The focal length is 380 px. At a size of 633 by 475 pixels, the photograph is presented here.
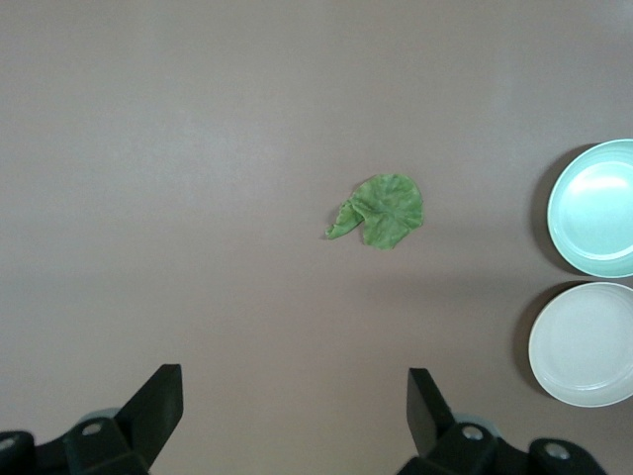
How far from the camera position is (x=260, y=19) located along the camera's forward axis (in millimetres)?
548

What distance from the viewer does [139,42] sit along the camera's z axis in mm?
558

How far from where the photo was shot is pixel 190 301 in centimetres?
61.0

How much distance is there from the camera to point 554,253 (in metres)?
0.580

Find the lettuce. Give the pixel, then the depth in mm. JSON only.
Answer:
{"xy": [384, 211], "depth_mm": 574}

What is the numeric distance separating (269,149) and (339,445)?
1.622 feet

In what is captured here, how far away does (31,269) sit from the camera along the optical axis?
24.10 inches

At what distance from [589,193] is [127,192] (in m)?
0.696

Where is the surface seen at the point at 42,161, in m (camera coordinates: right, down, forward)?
(-0.429, -0.124, 0.587)

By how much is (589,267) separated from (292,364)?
18.70 inches

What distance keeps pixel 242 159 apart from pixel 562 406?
0.640m

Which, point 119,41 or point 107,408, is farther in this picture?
point 107,408

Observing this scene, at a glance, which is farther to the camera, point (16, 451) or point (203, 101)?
point (203, 101)

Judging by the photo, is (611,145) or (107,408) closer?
(611,145)

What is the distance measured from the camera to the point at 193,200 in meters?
0.588

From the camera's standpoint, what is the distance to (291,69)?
556mm

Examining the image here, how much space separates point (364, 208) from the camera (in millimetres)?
573

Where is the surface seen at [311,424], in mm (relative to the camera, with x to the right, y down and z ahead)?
(-14, 302, 633)
